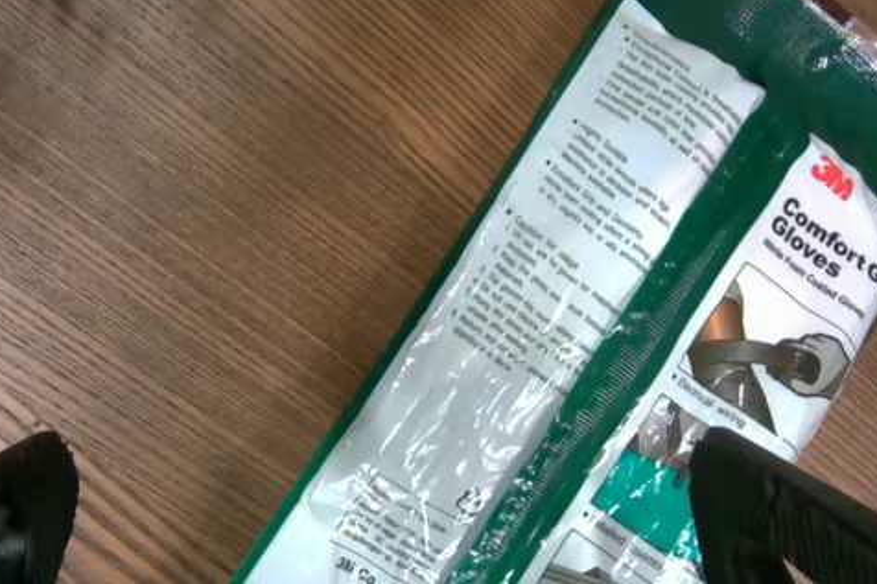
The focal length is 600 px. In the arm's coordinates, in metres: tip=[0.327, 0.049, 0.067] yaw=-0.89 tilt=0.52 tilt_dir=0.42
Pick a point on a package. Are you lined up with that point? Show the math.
Package: at (682, 262)
Going straight down, the gripper lands at: (343, 380)
Gap right in the image ≈ 0.100 m
Gap up in the image ≈ 0.035 m
Image right, in the arm's axes = (cos(yaw), sin(yaw)) = (cos(-0.89), sin(-0.89)) = (0.629, -0.777)
Image up, in the arm's axes = (-sin(yaw), cos(yaw)) = (0.777, 0.629)
Move = gap right × image right + gap up × image up = 0.100 × (0.629, -0.777) + 0.035 × (0.777, 0.629) = (0.090, -0.056) m
Target = tip + move = (0.327, 0.049) + (0.090, -0.056) = (0.417, -0.007) m
Distance to move = √(0.090² + (-0.056)²) = 0.106 m
Lined up (within 0.02 m)? 0.106 ≥ 0.02, so no
